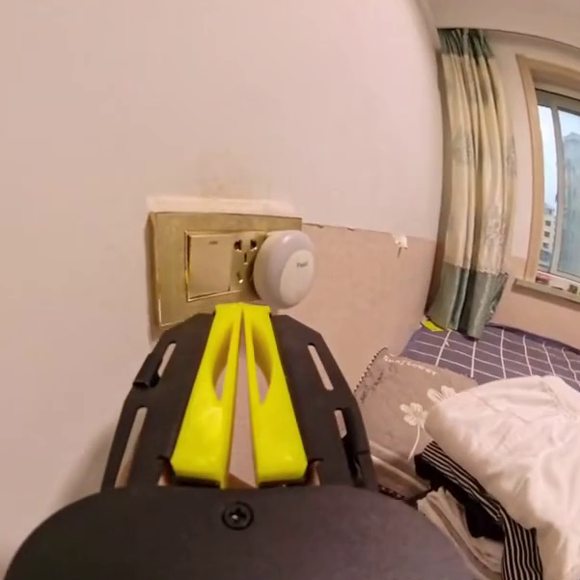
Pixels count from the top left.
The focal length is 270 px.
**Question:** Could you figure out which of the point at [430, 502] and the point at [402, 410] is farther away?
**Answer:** The point at [402, 410]

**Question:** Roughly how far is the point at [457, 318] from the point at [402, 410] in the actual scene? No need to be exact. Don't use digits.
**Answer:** One hundred centimetres

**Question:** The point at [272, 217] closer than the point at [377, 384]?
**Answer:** Yes

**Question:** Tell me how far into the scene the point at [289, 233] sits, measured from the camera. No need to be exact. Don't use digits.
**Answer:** Thirty centimetres

